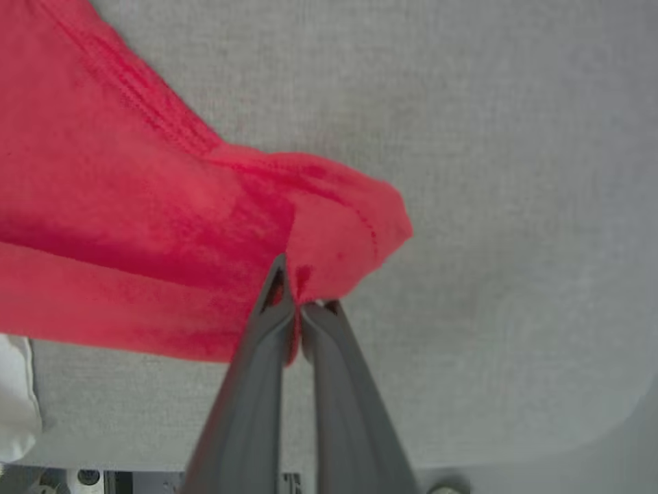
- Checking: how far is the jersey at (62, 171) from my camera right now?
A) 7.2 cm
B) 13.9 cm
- B
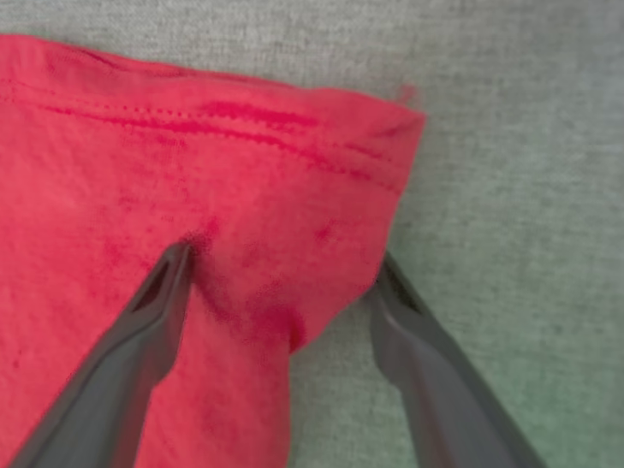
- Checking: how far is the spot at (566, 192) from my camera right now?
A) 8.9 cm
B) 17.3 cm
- A
